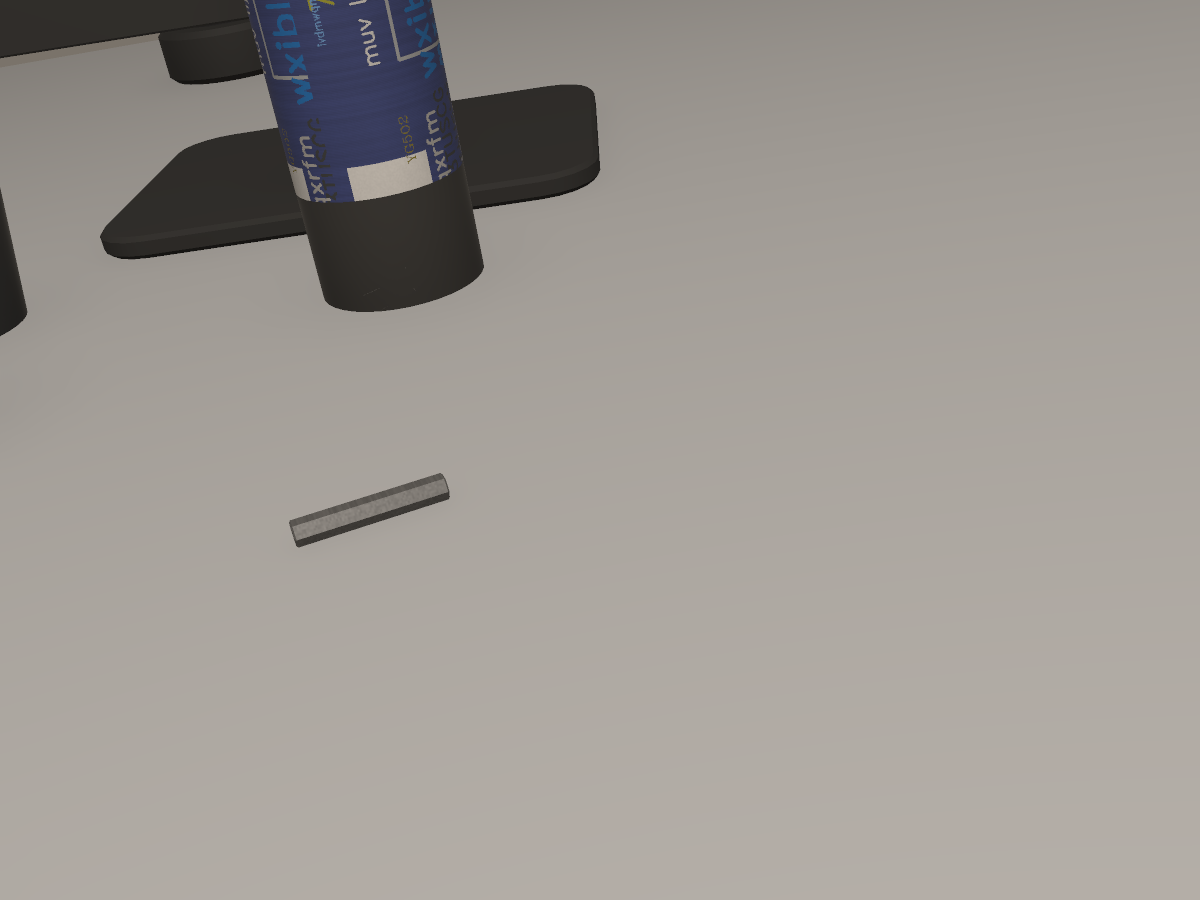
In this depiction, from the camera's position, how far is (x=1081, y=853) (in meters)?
0.198

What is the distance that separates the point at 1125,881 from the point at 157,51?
3.408 ft

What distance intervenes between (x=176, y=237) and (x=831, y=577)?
0.370m

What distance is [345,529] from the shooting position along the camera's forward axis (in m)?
0.316

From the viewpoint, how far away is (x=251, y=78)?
0.879 m

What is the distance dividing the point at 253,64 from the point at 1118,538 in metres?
0.757

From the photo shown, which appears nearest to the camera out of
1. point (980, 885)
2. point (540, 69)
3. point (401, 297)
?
point (980, 885)

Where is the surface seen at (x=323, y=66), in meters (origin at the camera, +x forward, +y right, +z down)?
(0.408, -0.088, -0.122)

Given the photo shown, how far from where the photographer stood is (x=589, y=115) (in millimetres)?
609

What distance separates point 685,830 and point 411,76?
11.29 inches

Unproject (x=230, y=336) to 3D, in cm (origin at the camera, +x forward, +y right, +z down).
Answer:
(44.9, -12.9, -4.0)

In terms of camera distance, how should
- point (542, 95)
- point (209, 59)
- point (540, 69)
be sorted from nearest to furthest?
point (542, 95) < point (540, 69) < point (209, 59)

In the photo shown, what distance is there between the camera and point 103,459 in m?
0.375

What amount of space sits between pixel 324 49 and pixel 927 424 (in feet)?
0.735

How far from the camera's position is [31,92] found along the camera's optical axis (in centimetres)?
96.2

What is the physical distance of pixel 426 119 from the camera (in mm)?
428

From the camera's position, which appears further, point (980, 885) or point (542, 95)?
point (542, 95)

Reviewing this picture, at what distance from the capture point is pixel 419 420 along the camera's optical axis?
36.7cm

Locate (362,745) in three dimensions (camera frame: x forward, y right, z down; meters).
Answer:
(0.245, -0.045, 0.056)

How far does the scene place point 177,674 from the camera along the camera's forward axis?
0.275 metres

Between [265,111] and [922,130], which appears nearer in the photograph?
[922,130]

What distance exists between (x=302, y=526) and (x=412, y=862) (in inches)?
4.54
